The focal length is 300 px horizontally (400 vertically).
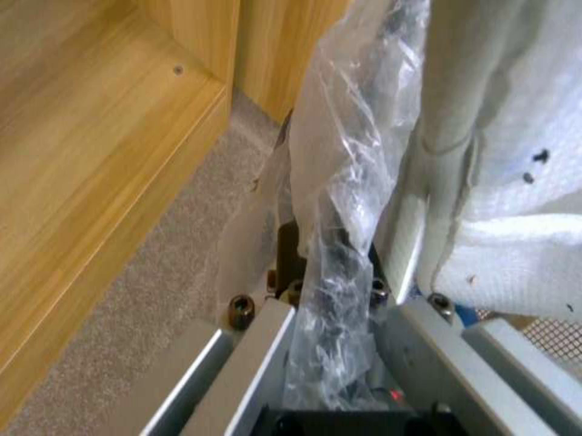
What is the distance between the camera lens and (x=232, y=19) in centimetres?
42.2

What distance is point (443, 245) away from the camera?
0.116 m

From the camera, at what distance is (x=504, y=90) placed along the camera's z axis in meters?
0.080

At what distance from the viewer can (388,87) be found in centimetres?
9.4

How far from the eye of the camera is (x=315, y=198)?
101 mm

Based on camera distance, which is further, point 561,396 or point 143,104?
point 143,104

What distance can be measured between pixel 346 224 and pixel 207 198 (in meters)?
0.443

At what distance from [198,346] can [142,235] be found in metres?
0.419

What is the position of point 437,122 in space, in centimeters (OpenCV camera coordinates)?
(4.5, -2.2, 8.9)

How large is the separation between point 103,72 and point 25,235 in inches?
8.08

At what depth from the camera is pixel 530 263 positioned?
0.117 metres

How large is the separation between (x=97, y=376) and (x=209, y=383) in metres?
0.412

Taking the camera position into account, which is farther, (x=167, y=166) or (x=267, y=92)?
(x=267, y=92)

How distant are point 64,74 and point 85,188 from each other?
148 mm

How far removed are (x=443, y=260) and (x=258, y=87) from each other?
0.514 m

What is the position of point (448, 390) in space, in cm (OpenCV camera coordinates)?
(3.8, 3.1, 7.0)

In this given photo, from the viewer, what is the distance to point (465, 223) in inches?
4.28

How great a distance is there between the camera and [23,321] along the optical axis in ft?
1.035

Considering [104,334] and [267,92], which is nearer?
[104,334]

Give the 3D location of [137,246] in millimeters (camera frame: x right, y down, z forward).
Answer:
(-232, 30, 449)

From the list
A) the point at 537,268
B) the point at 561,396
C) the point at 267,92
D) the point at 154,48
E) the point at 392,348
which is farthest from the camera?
the point at 267,92

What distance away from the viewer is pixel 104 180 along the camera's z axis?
0.384m

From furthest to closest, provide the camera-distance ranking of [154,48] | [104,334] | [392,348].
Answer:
[154,48] > [104,334] > [392,348]
